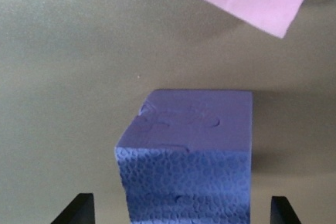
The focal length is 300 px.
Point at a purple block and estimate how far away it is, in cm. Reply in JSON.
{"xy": [188, 167], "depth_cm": 12.3}
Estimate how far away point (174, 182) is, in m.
0.127
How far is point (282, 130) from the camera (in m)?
0.178
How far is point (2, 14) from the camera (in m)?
0.168
